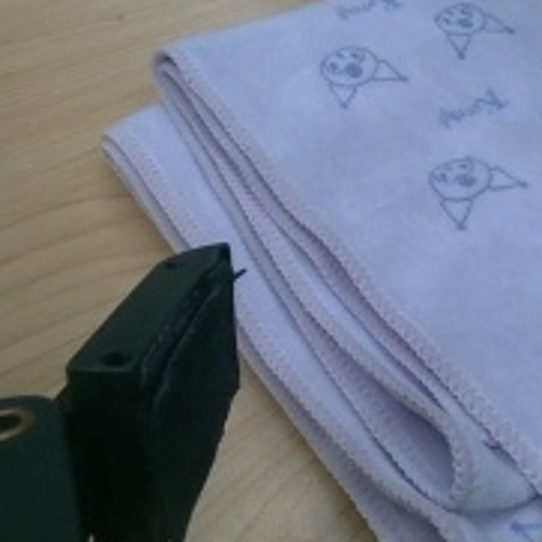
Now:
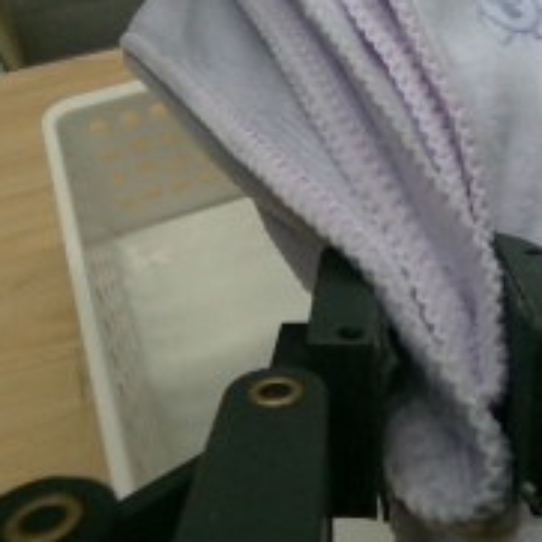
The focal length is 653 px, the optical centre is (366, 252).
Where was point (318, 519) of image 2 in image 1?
on the gripper
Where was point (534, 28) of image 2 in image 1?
moved
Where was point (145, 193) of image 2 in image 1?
out of view
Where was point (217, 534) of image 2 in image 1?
on the gripper
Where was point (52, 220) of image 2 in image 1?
out of view
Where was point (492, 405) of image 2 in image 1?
moved
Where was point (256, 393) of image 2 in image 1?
on the gripper
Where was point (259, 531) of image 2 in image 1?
on the gripper
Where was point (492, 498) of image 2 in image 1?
moved
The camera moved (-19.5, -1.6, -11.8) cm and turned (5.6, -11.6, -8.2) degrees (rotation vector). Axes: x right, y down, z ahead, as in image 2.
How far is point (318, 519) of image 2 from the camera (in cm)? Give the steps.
Same point in image 1: it moves with the camera, so can't triangulate
Depth by eye ≈ 5.4 cm
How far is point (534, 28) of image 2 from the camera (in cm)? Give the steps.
Same point in image 1: it moved, so can't triangulate
Depth by eye ≈ 13.8 cm
